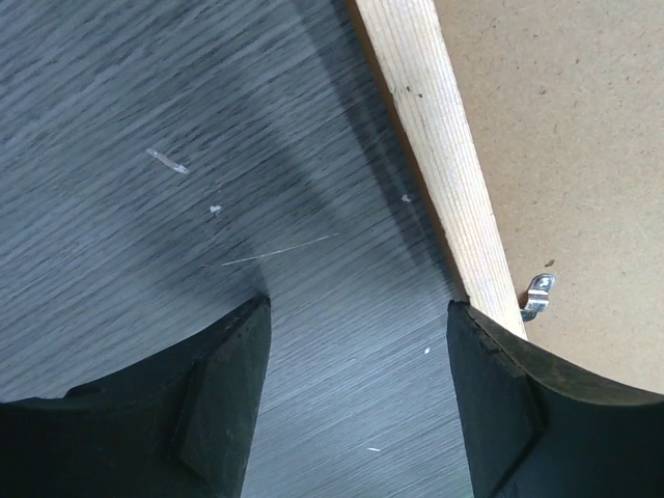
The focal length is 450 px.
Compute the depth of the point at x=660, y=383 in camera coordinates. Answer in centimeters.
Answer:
About 21.6 centimeters from the camera.
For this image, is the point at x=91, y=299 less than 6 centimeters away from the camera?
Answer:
No
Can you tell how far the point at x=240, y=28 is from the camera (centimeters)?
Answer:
10.3 centimeters, roughly.
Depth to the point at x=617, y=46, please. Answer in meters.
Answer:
I'd estimate 0.115 meters.
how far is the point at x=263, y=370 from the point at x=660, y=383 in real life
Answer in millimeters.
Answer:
~207 millimeters
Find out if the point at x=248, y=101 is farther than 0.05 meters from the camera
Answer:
Yes
